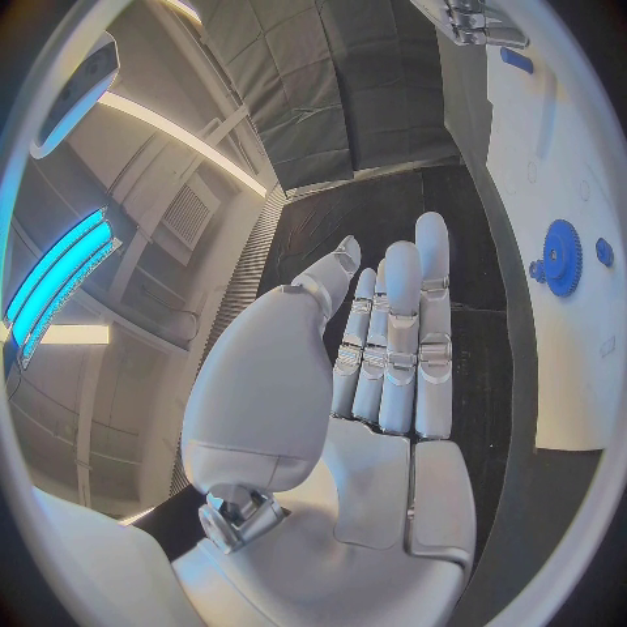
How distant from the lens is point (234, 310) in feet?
3.985

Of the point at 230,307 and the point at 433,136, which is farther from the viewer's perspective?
the point at 230,307

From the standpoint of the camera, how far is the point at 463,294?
610mm

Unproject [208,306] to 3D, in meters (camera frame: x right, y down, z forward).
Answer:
(-1.001, -0.063, 1.461)

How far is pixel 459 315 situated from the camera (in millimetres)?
617

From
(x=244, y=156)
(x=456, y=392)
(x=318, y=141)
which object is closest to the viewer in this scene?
(x=456, y=392)

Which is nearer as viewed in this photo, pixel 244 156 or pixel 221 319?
pixel 221 319

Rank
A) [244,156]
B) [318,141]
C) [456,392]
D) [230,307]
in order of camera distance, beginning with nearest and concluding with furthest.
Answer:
[456,392]
[318,141]
[230,307]
[244,156]

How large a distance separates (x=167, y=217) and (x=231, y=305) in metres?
1.052

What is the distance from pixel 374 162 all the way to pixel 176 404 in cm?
218.2

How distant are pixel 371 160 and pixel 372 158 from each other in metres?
0.012

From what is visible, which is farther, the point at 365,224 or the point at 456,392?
the point at 365,224

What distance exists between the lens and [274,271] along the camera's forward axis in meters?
1.138

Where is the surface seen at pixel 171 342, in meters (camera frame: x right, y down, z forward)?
(-1.316, 0.205, 1.286)

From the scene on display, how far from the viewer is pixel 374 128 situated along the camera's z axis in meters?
0.854

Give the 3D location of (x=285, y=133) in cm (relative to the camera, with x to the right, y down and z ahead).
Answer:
(-22.8, -105.9, 103.0)

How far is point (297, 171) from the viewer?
49.58 inches

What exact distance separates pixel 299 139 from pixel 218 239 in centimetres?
119.6

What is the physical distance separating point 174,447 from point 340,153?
2.235 meters

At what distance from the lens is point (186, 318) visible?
1.414 metres

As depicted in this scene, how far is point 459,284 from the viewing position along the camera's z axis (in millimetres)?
628

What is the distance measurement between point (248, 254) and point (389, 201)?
112.7cm

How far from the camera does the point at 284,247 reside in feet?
3.916
